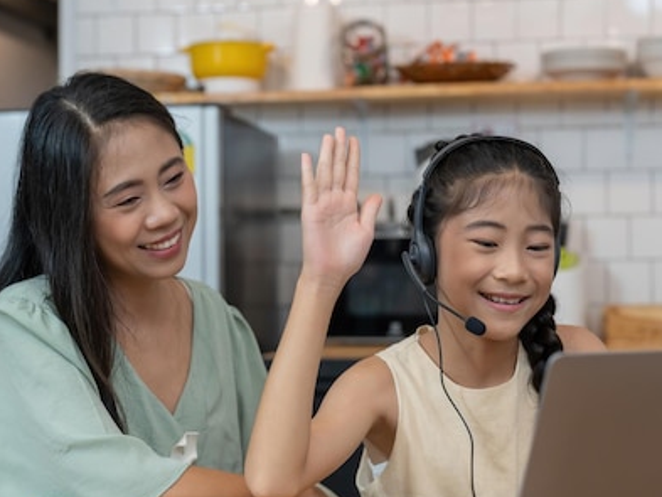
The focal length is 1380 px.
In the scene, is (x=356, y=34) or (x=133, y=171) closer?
(x=133, y=171)

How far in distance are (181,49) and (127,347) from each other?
2514 mm

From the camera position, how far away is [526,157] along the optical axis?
1.84 meters

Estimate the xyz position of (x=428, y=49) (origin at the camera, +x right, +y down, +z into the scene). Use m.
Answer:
(0.29, -0.60, 4.17)

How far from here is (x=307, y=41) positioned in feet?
13.8

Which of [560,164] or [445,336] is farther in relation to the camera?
[560,164]

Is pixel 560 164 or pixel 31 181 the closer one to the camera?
pixel 31 181

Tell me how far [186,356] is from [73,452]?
442 mm

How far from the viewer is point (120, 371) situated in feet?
6.32

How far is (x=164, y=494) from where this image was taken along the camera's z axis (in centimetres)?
160

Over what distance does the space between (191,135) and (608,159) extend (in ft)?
4.25

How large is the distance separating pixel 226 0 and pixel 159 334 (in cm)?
261

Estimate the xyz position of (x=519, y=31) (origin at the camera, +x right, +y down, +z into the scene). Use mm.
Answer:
(583, -671, 4271)

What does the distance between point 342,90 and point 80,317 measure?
7.89ft

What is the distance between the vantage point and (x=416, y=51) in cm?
432

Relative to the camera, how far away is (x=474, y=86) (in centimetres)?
403

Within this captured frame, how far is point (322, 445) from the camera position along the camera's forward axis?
1.65 m

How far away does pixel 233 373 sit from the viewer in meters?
2.15

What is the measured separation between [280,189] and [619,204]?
3.51 ft

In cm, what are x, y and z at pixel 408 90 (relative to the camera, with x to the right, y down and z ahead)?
(23, -46, 406)

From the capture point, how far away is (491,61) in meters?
4.09
